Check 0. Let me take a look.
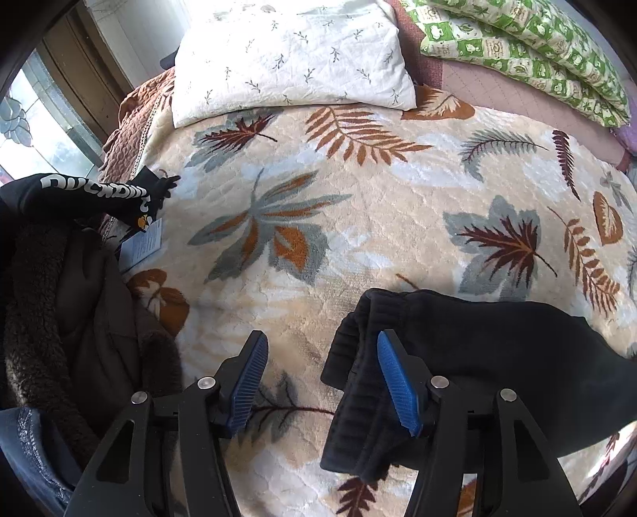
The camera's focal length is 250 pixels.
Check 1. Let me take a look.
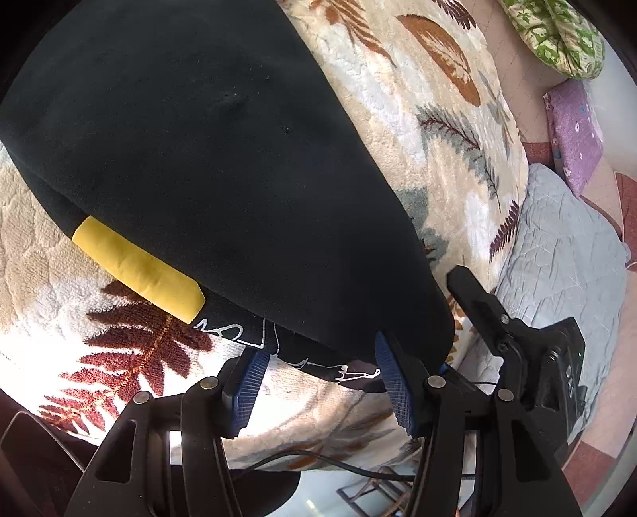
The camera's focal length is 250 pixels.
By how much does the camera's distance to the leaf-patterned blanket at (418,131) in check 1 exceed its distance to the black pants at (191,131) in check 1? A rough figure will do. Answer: 8 cm.
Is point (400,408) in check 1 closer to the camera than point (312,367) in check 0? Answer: Yep.
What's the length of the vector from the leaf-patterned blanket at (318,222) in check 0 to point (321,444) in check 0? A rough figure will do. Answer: 20 cm.
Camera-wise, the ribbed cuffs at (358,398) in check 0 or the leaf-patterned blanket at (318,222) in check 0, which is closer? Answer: The ribbed cuffs.
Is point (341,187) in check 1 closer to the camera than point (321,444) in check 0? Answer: Yep.
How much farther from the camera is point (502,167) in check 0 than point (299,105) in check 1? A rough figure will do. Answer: 15 cm.
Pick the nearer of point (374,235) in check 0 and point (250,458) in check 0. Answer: Point (250,458) in check 0.
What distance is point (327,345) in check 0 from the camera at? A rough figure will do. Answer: 19 cm.
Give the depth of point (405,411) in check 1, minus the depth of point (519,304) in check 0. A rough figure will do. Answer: -9 cm.
